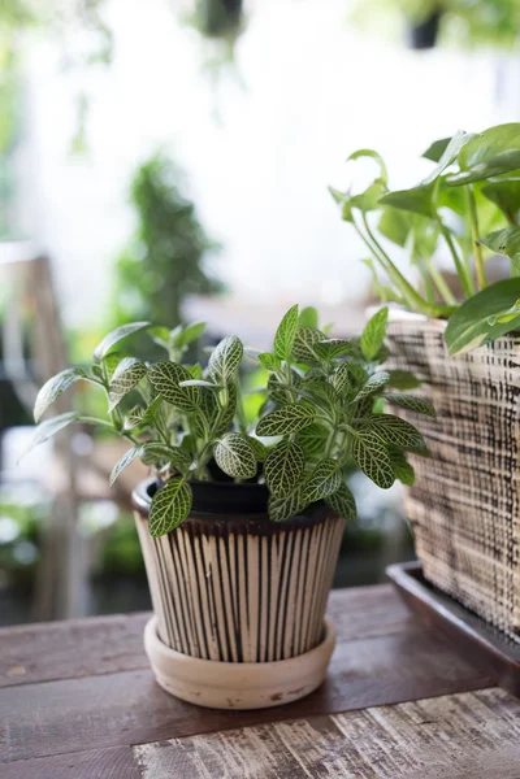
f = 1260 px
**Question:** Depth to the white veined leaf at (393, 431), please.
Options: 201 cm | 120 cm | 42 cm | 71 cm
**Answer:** 71 cm

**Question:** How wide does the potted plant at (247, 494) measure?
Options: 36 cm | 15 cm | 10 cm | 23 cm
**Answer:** 23 cm

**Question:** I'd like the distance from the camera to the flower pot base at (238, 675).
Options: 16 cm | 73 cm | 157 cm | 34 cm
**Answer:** 73 cm

